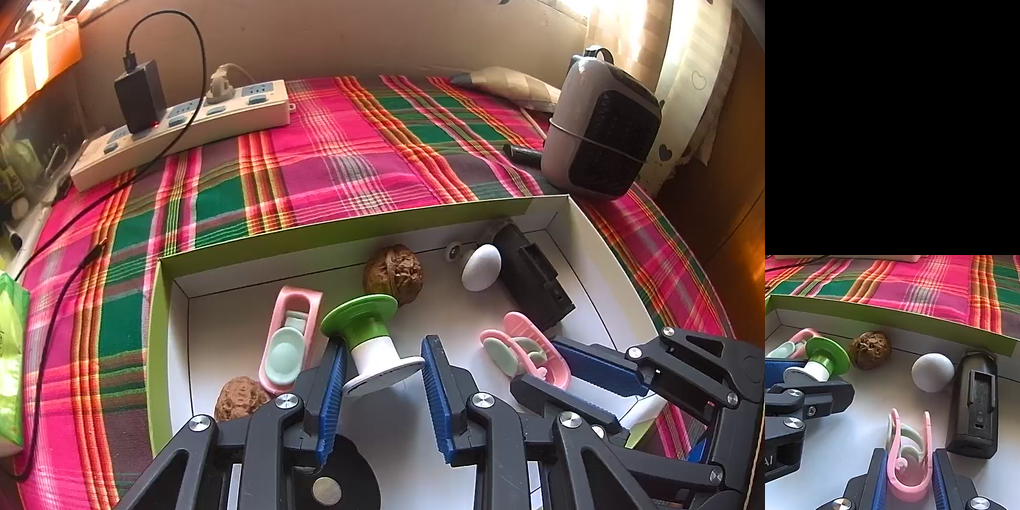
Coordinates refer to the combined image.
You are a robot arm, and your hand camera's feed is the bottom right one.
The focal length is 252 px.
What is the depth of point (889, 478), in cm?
10.6
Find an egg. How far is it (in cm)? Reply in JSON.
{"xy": [932, 371], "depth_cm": 14.5}
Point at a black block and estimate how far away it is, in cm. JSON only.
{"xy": [975, 405], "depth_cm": 12.8}
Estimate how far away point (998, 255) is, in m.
0.34
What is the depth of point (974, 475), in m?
0.12
